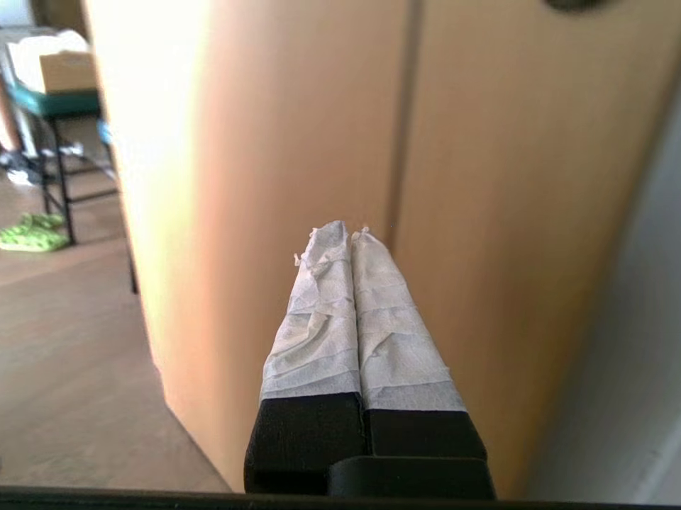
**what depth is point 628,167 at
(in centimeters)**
The depth is 26.3 centimeters.

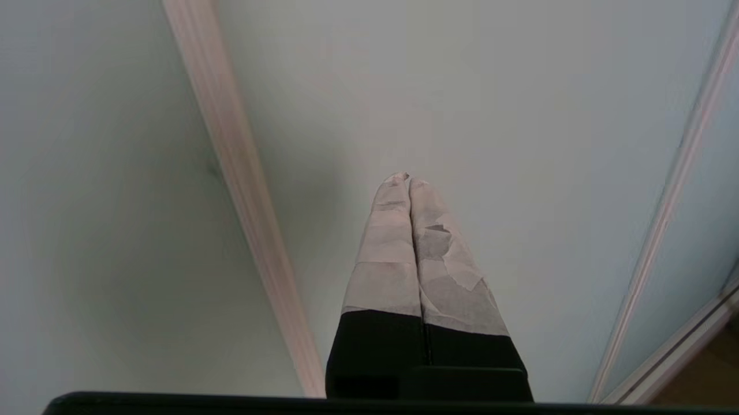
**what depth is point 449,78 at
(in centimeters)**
The depth is 26.4 centimeters.

